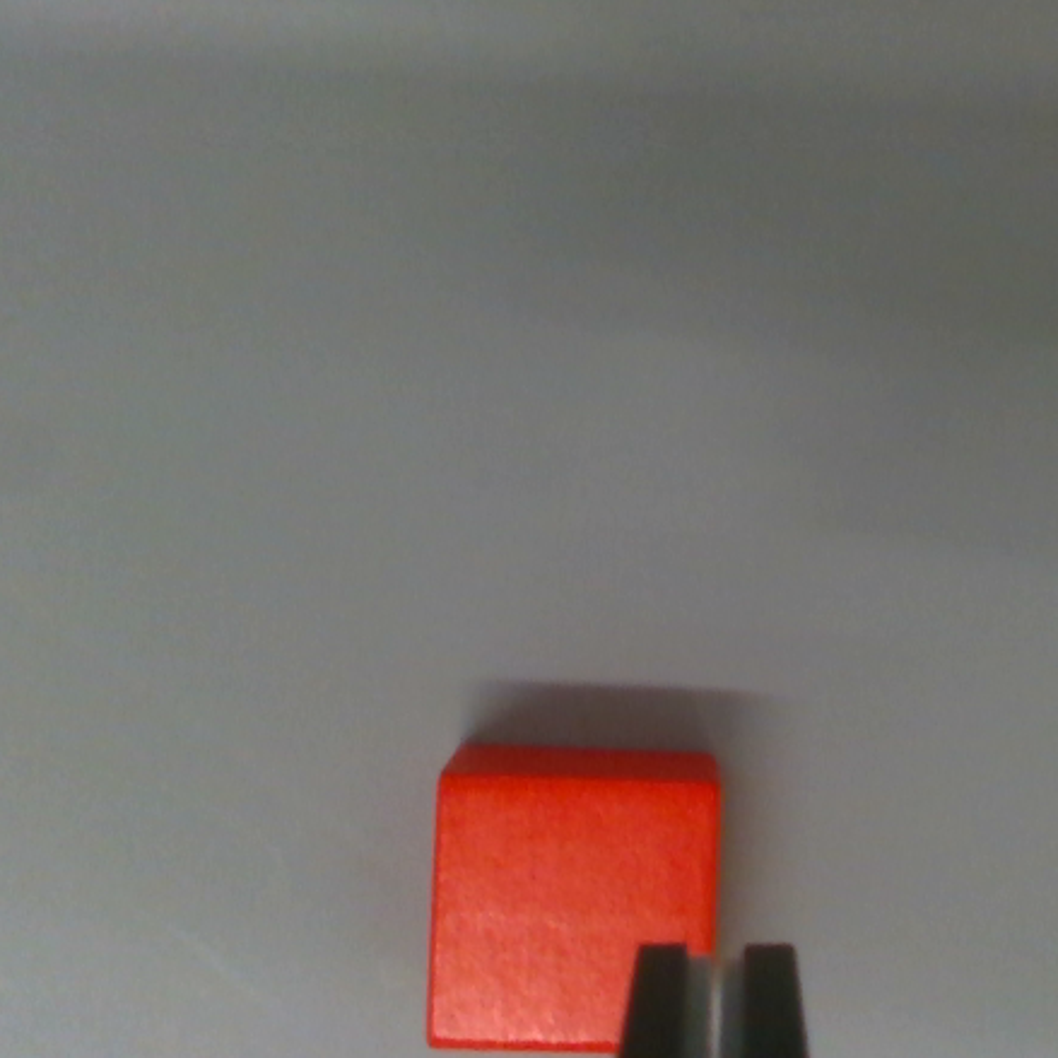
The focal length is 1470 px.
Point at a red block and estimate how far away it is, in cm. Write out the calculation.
Position in the image: (574, 854)
Opposite edges: (434, 894), (713, 905)
Size in the image = sqrt((713 - 434)^2 + (905 - 894)^2) = 279 px
Actual size: about 4.4 cm
Distance from the camera = focal length * actual size / size in the image = 1470 * 4.4 / 279 = 23.2 cm
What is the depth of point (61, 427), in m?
0.245
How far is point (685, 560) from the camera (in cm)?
25.0
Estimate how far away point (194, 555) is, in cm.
24.7
